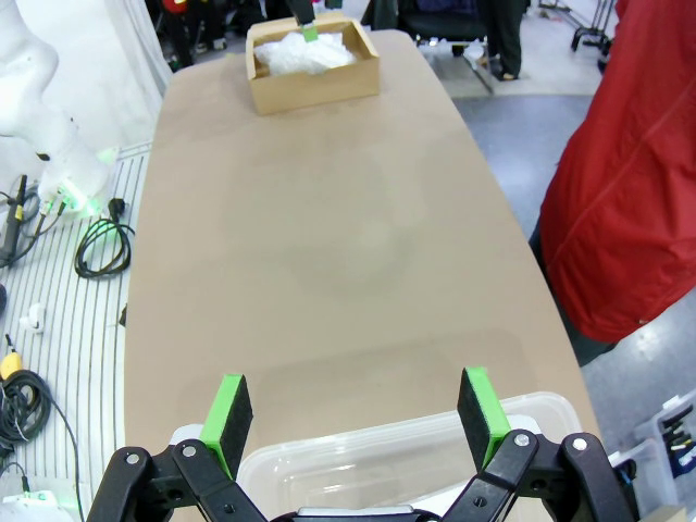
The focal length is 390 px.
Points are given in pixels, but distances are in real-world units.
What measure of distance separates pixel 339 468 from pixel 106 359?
0.489 metres

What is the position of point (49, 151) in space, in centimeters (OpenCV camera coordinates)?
(-66.1, -25.6, 67.0)

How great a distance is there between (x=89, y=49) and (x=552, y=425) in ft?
6.885

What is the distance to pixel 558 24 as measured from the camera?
277.5 cm

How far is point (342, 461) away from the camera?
38.1 cm

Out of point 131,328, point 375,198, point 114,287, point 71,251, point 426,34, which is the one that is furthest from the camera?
point 426,34

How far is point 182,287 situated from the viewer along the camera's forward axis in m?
0.536

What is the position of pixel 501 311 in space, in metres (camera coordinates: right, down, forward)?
(0.199, 0.057, 0.490)

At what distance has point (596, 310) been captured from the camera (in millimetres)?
590

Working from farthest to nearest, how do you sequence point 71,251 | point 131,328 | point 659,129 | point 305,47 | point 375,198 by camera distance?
1. point 71,251
2. point 305,47
3. point 375,198
4. point 131,328
5. point 659,129

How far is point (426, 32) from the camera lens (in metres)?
1.838

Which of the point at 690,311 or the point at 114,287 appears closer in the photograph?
the point at 114,287

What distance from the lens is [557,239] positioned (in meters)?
0.645

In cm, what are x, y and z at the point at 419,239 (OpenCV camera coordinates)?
(9.9, -4.0, 55.2)

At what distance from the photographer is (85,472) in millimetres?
513

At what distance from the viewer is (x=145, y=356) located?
485 mm

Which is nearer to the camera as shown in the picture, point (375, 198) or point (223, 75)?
point (375, 198)

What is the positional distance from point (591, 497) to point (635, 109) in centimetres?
54.8

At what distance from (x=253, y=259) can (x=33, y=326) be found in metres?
0.533

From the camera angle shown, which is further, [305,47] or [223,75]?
[223,75]

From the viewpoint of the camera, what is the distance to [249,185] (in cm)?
62.5

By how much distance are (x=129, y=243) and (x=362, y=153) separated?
1.668 ft

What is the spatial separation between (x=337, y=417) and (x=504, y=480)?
38.4cm
